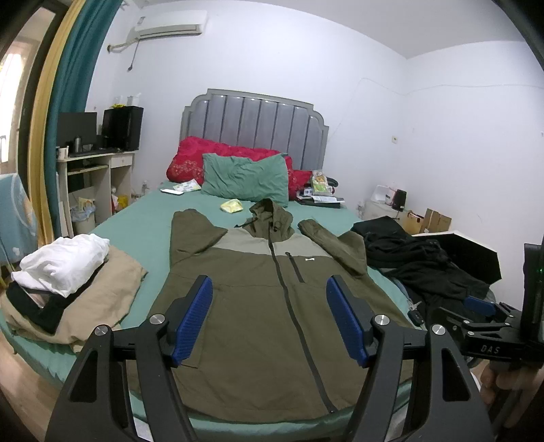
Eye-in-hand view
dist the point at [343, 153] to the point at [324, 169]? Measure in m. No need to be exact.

~0.30 m

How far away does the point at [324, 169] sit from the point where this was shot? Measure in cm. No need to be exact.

~216 cm

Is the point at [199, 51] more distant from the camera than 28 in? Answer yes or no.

yes

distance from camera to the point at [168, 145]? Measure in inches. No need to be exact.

~71 in

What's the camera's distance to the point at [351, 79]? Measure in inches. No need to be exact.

~71 in

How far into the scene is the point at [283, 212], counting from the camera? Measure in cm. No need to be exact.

~98 cm

